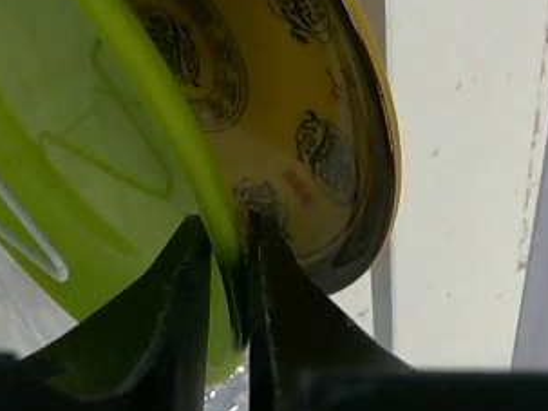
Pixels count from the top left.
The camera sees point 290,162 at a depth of 18.0 cm.
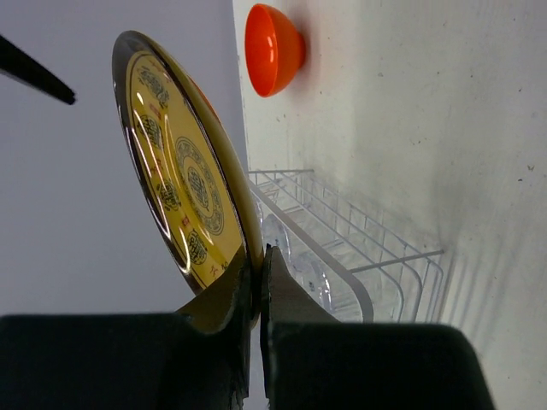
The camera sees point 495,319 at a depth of 26.5 cm.
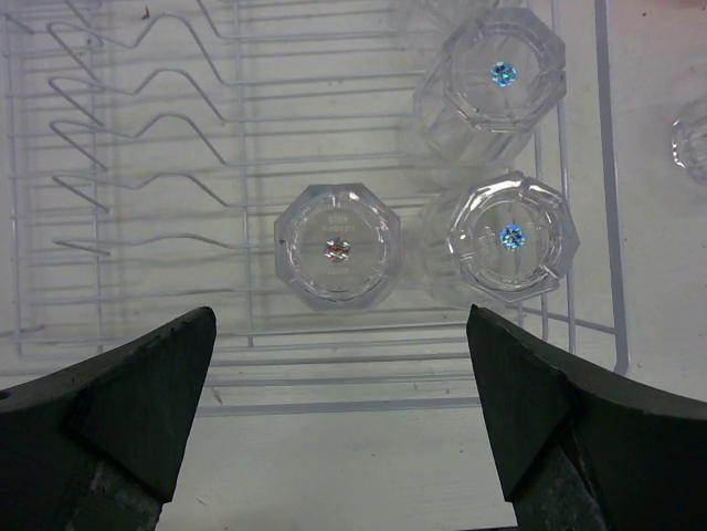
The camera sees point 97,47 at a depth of 32.8 cm.
